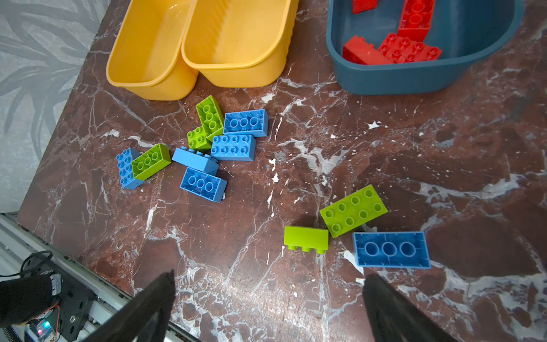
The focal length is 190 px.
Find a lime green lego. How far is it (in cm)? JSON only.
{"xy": [361, 207], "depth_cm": 21.3}
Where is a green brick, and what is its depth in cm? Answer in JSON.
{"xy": [154, 159], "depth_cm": 32.2}
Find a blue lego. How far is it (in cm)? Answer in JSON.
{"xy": [382, 250], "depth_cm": 19.7}
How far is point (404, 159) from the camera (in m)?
0.228
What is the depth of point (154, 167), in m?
0.323
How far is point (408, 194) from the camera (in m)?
0.219
